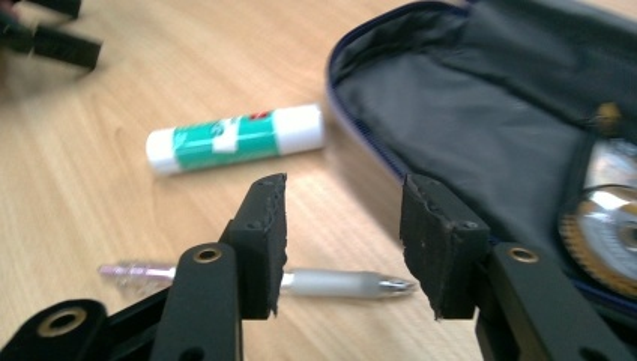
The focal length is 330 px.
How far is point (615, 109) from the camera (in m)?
0.17
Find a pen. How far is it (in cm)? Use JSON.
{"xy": [141, 277], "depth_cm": 15.9}
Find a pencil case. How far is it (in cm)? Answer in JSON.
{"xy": [472, 86], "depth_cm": 20.4}
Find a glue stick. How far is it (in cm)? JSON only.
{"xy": [281, 131], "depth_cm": 17.7}
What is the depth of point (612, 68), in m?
0.16
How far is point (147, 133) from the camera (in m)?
0.22
